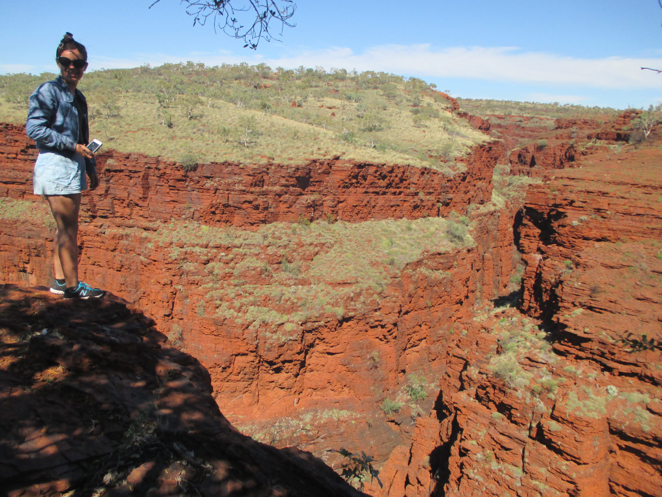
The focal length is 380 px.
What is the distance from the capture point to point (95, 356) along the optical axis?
342 centimetres

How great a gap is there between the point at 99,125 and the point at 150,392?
71.9 feet

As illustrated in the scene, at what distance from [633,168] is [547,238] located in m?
4.71

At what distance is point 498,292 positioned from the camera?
27250 mm

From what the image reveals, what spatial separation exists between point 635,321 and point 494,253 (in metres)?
19.1

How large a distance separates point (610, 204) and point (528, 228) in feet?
8.12

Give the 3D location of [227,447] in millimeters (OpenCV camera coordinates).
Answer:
(-866, 1660, 3184)

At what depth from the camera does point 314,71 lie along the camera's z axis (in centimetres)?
5550

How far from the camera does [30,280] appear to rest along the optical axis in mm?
17422

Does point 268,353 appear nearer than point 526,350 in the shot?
No

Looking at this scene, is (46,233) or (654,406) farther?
(46,233)

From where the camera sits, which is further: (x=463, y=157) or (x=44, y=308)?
(x=463, y=157)

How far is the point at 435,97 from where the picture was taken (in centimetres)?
4831

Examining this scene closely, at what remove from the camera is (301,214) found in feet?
60.0

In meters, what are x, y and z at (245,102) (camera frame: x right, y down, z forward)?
(-7.37, -12.60, 32.91)

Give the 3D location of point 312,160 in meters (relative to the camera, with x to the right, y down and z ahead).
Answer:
(-0.91, -4.33, 18.73)

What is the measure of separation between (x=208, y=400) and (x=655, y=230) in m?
11.9

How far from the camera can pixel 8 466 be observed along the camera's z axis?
2330mm

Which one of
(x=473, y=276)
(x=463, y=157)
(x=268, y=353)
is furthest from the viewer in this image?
(x=463, y=157)

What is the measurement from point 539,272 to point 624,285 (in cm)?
256

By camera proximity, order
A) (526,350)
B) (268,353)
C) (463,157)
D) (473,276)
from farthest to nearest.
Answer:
1. (463,157)
2. (473,276)
3. (268,353)
4. (526,350)

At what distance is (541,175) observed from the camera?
1583 inches

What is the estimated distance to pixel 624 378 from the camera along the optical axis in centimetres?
819
